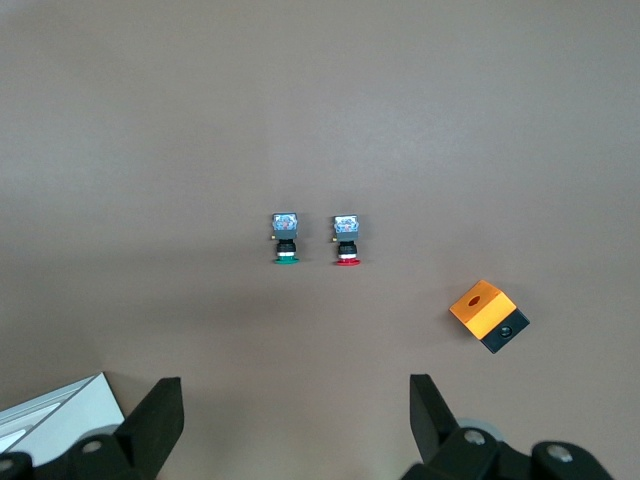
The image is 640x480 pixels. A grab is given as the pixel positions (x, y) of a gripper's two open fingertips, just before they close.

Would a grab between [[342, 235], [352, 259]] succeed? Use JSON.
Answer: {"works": false, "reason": "too_narrow"}

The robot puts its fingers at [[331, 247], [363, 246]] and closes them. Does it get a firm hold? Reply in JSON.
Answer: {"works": true}

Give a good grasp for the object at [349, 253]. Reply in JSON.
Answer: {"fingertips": [[328, 240], [363, 238]]}

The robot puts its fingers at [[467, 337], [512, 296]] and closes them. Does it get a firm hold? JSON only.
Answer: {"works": true}

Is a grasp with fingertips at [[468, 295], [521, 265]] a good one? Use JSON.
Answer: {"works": false, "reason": "slips"}

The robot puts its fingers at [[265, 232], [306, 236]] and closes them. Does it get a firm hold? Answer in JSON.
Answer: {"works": true}

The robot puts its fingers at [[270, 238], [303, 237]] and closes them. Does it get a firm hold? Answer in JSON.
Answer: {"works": true}

